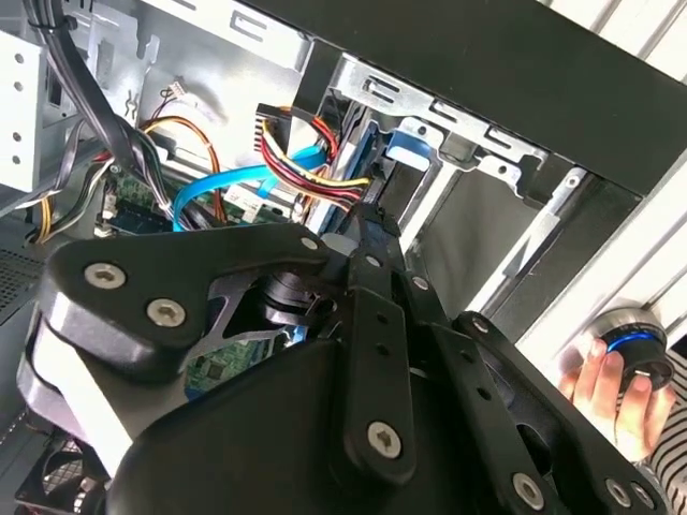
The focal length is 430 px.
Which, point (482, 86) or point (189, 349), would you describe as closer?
point (189, 349)

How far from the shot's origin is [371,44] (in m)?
0.131

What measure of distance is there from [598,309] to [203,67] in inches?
15.68

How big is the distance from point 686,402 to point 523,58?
0.660 metres

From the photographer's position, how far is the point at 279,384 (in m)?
0.072

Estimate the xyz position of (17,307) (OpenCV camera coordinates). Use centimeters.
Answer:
(-22.4, 3.6, 29.1)

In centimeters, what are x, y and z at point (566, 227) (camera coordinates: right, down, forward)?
(8.6, -1.1, 16.2)

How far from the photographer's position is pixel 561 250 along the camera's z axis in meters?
0.166

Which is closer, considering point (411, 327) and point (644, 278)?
point (411, 327)

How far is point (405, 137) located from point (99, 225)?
0.275 metres

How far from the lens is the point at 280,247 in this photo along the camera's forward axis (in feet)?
0.347

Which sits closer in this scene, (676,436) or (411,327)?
(411,327)

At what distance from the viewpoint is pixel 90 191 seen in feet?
1.079

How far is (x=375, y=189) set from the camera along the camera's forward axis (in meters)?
0.175

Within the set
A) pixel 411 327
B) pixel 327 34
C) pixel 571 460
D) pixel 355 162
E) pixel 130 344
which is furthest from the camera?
pixel 355 162

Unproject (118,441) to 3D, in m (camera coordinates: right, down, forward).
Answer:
(-0.032, 0.027, 0.061)

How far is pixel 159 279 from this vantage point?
76mm

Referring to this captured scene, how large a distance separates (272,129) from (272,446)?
0.147m

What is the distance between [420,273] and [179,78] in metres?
0.224

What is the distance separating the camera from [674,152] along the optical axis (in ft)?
0.477

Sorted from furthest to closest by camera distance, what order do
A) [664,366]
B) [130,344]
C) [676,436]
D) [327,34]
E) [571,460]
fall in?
[676,436], [664,366], [327,34], [571,460], [130,344]

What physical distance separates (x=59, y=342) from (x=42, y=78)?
0.136 m

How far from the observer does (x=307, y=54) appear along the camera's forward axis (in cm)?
14.0
